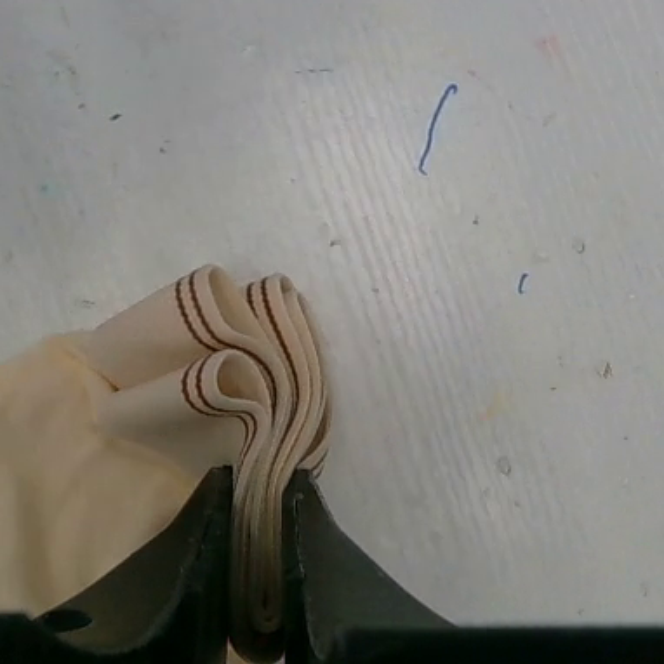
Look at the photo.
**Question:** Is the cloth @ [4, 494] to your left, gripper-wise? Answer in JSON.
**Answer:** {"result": true}

